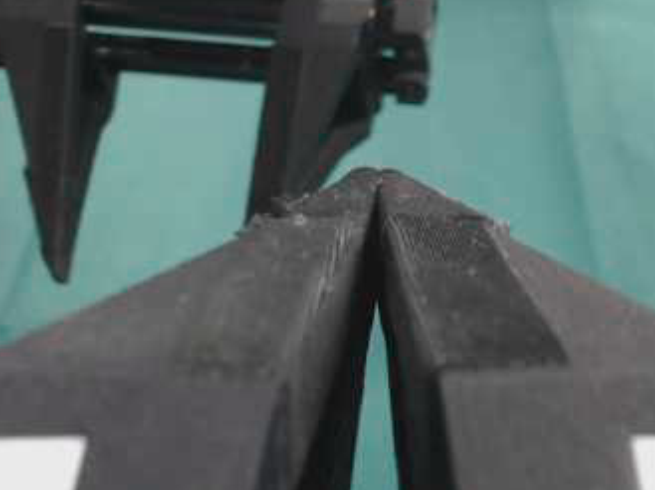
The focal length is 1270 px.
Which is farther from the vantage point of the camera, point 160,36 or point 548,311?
point 160,36

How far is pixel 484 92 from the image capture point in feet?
1.86

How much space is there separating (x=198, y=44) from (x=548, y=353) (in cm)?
28.5

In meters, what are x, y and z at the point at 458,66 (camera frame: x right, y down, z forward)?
(0.061, -0.082, 0.582)

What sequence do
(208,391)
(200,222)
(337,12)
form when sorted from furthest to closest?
1. (200,222)
2. (337,12)
3. (208,391)

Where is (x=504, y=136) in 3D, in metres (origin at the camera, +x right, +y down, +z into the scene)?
(0.077, -0.047, 0.545)

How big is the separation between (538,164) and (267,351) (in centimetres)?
47.6

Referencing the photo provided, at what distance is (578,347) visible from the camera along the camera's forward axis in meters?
0.07

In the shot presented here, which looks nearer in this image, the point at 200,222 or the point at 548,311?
the point at 548,311

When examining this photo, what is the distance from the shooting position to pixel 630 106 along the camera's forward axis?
1.840 feet

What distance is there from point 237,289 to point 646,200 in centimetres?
46.3

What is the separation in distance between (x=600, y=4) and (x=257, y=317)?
0.57 metres

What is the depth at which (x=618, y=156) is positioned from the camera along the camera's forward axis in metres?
0.54

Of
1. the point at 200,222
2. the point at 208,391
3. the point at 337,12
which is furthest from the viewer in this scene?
the point at 200,222

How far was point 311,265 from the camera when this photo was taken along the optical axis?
3.32 inches

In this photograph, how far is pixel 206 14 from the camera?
0.33 m

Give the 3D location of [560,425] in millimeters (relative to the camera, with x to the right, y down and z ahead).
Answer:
(11, 8, 58)

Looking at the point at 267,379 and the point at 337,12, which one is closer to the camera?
the point at 267,379

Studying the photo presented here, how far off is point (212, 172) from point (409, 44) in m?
0.22

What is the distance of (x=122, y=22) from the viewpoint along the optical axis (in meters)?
0.34

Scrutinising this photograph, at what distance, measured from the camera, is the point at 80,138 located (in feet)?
1.10

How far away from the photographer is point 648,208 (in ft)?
1.70

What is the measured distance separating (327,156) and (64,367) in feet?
0.86
